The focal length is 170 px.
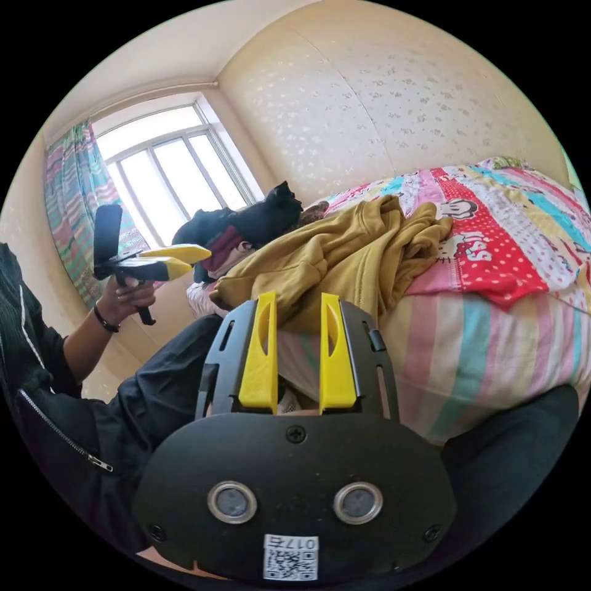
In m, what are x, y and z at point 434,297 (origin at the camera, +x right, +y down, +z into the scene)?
(0.161, -0.005, 0.162)

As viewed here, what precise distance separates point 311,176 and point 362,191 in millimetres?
980

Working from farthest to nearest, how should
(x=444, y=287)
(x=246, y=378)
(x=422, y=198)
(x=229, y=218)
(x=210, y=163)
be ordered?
(x=210, y=163) → (x=229, y=218) → (x=422, y=198) → (x=444, y=287) → (x=246, y=378)

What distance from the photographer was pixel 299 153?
1.604m

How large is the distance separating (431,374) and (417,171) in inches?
72.80

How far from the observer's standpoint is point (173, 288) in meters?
1.320

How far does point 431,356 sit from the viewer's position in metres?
0.147

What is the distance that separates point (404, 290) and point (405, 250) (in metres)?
0.064

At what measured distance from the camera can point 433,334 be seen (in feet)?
0.494

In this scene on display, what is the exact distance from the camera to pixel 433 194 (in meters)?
0.482

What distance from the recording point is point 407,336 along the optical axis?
17.1 centimetres

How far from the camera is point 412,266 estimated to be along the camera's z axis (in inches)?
8.19

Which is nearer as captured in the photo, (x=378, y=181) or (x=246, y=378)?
(x=246, y=378)

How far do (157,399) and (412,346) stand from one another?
1.436ft

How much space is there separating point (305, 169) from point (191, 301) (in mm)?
1937

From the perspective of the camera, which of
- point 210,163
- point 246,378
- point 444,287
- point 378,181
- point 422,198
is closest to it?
point 246,378

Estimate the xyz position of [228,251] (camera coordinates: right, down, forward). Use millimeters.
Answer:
(-306, -225, 724)

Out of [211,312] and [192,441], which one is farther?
[211,312]

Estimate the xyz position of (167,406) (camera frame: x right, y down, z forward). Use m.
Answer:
(-0.251, 0.203, 0.244)

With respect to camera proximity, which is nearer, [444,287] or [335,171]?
[444,287]

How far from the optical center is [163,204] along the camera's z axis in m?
1.342

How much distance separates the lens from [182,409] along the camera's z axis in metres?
0.257

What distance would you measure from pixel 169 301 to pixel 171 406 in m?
1.391
